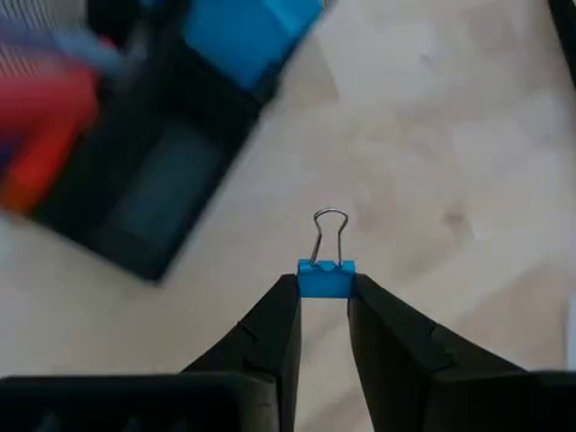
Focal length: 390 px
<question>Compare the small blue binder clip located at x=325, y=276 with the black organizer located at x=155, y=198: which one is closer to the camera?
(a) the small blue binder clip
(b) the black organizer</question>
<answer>a</answer>
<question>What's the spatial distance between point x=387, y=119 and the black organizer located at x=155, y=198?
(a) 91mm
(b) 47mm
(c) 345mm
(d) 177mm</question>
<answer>d</answer>
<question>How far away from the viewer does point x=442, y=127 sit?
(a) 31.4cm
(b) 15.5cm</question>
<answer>a</answer>
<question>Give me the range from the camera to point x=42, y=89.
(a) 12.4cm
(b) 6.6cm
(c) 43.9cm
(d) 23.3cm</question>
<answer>a</answer>
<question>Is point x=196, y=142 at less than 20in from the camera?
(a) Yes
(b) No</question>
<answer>a</answer>
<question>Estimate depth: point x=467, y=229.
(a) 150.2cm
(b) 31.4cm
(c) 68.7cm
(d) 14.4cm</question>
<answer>b</answer>
